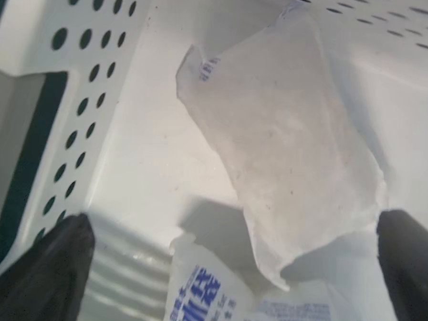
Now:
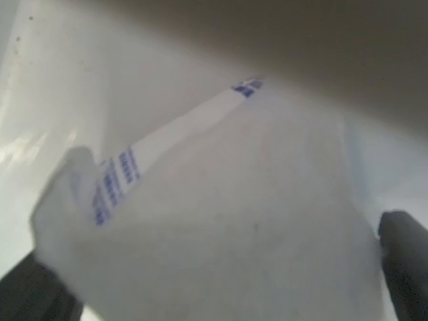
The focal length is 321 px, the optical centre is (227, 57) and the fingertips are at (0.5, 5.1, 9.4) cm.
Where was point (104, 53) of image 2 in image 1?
[201, 18]
